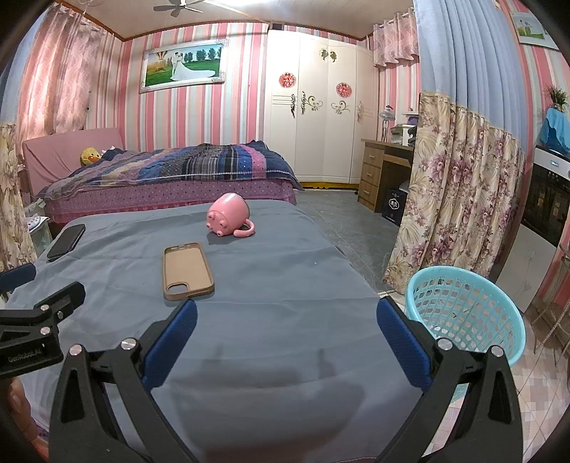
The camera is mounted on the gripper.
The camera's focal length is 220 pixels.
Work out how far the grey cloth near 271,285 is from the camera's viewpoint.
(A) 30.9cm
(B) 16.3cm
A
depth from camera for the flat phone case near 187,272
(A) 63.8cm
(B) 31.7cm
B
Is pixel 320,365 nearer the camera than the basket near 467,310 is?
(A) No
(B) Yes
B
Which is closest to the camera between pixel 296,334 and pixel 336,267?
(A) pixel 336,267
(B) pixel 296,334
B
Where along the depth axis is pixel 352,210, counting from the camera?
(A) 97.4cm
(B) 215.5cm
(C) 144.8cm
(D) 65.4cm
B
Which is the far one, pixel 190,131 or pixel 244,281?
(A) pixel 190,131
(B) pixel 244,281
A
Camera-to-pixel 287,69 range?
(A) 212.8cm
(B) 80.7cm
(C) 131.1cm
A
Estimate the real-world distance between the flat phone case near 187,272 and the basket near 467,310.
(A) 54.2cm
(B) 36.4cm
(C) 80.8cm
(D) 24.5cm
A
